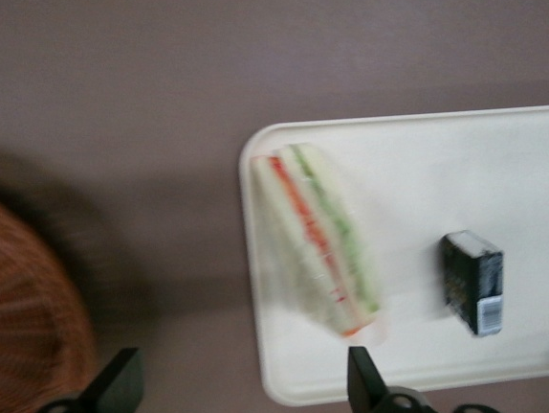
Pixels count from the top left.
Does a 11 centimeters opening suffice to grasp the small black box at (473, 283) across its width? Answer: yes
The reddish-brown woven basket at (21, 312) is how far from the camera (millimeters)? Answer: That's 304 millimeters.
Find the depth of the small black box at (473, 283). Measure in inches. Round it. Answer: 12 inches.
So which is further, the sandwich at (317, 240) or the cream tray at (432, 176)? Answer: The cream tray sits farther back.
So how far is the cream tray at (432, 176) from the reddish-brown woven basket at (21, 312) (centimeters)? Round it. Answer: It's about 36 centimeters.
